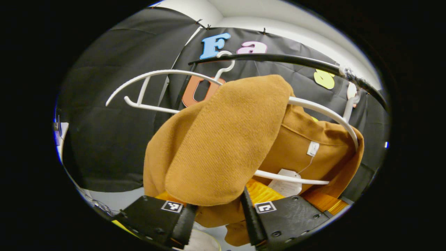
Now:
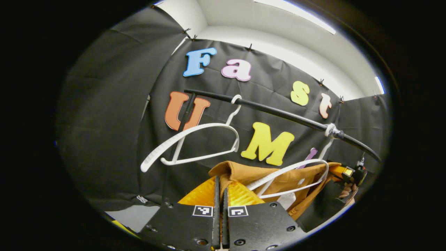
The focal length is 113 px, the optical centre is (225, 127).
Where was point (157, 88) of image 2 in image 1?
hidden
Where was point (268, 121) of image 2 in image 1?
hidden
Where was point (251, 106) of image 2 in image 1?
[238, 57]
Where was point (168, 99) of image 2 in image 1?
[186, 80]
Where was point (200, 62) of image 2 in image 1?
[215, 46]
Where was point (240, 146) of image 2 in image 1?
hidden
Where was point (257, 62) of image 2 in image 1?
[274, 44]
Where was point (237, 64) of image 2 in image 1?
[253, 45]
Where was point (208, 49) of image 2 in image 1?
[222, 34]
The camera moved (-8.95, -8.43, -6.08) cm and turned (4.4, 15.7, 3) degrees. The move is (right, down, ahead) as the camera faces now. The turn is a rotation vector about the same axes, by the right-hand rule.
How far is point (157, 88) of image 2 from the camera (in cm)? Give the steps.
In image 1: hidden, so can't triangulate
Estimated depth ≈ 67.5 cm
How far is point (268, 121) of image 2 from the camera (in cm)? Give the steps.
In image 1: hidden, so can't triangulate
Estimated depth ≈ 68.9 cm
